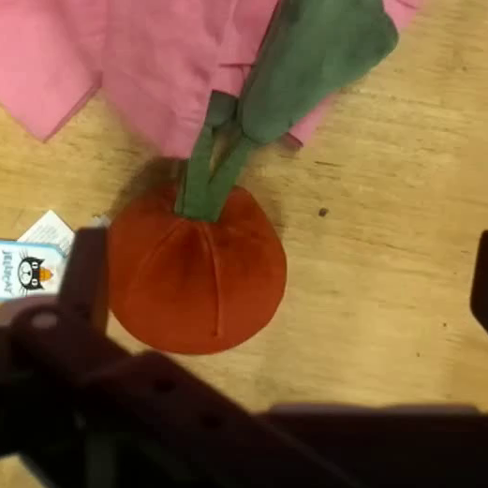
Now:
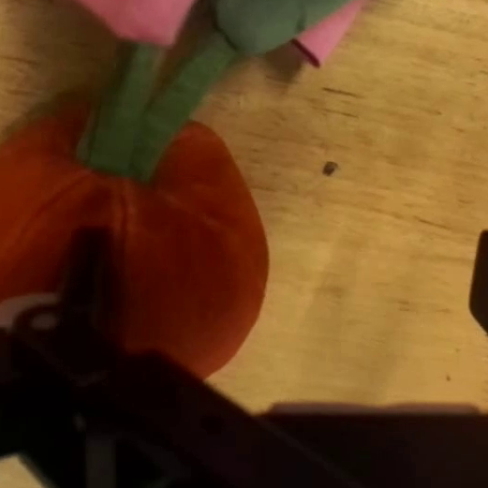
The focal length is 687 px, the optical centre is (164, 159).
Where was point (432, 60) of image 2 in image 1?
[386, 141]
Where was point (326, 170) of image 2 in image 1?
[321, 213]
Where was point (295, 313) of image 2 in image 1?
[307, 307]
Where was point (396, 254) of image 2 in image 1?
[373, 268]
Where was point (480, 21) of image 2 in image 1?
[417, 115]
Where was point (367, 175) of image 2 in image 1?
[349, 216]
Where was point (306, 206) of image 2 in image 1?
[309, 237]
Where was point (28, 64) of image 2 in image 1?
[133, 153]
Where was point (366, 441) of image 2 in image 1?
on the gripper
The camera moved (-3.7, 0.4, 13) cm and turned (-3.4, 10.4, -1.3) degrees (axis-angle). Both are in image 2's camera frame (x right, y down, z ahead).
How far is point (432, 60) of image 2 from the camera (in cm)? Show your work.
Same point in image 1: (386, 141)
Lens distortion: small
Corrected for the turn = (386, 141) rotated by (3.4, -10.4, 1.3) degrees = (256, 105)
Disparity in x = 256 - 432 = -176 px
Pixels from centre = 256 - 164 = 92 px
Depth = (focal length · move right - pixels from centre · move ahead) / disparity = (687 · (-3.7) - 92 · 13) / (-176) = (-2541.9 - 1196) / (-176) = -3737.9 / (-176) = 21.2 cm
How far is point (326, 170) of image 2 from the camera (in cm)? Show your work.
Same point in image 1: (321, 213)
Lens distortion: small
Corrected for the turn = (321, 213) rotated by (3.4, -10.4, 1.3) degrees = (193, 173)
Disparity in x = 193 - 326 = -133 px
Pixels from centre = 193 - 164 = 29 px
Depth = (focal length · move right - pixels from centre · move ahead) / disparity = (687 · (-3.7) - 29 · 13) / (-133) = (-2541.9 - 377) / (-133) = -2918.9 / (-133) = 21.9 cm
